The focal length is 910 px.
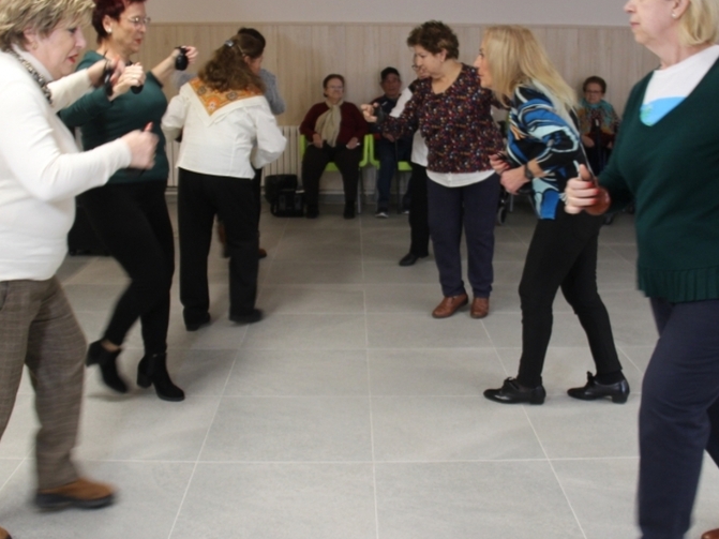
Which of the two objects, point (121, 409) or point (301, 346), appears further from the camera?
point (301, 346)

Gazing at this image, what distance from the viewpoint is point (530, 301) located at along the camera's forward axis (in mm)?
3320

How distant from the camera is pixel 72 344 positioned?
98.9 inches

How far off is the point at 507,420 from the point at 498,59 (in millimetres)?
1301

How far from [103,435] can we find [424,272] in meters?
2.79

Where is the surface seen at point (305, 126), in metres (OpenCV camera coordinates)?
(-0.46, -1.23, 7.80)

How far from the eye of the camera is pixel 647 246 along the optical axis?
2050mm

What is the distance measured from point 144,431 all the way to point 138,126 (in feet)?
3.55

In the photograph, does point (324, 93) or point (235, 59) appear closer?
point (235, 59)

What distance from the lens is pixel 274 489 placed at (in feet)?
9.08

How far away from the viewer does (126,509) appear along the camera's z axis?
264cm

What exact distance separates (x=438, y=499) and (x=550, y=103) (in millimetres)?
1368

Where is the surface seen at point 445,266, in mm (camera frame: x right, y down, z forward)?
(431, -16, 4559)

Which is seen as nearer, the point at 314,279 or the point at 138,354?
the point at 138,354

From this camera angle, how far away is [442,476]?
9.39 ft

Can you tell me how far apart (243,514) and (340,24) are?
621 cm

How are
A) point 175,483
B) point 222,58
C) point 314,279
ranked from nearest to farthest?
1. point 175,483
2. point 222,58
3. point 314,279

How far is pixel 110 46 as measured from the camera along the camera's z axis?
10.8ft

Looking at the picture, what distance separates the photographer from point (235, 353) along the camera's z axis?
4.02 meters

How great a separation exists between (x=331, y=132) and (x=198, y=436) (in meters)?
4.89

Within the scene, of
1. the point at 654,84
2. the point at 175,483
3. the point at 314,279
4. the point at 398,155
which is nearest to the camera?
the point at 654,84

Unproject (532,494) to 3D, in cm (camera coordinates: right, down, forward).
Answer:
(52, 68, 274)

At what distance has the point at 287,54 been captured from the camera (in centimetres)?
816
